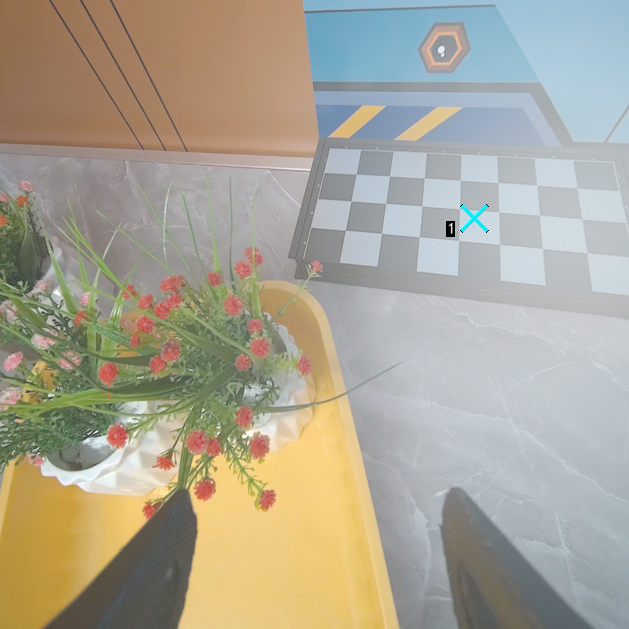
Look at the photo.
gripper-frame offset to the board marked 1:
right by 147 mm; up by 8 mm; forward by 277 mm
